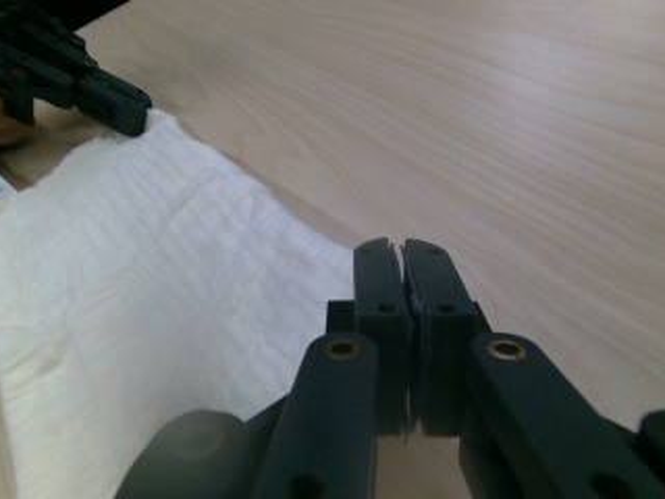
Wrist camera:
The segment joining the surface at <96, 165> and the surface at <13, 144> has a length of 4.0 in.
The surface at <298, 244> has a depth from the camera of 7.7 in.
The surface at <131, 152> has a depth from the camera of 11.3 in.
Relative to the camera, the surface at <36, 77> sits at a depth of 10.7 in.
